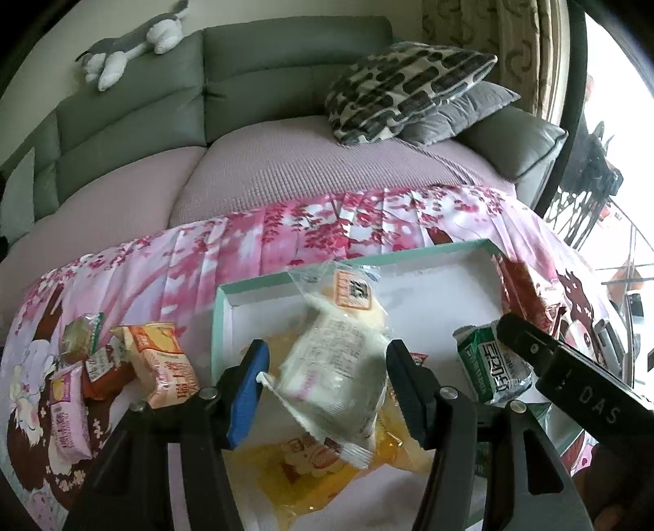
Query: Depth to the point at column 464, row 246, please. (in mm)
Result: 242 mm.
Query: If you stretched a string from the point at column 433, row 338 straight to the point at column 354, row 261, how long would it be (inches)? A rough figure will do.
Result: 4 in.
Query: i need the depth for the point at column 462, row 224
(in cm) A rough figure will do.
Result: 31 cm.
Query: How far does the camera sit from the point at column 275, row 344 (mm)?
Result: 158 mm.
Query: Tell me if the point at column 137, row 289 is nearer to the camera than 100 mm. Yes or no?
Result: No.
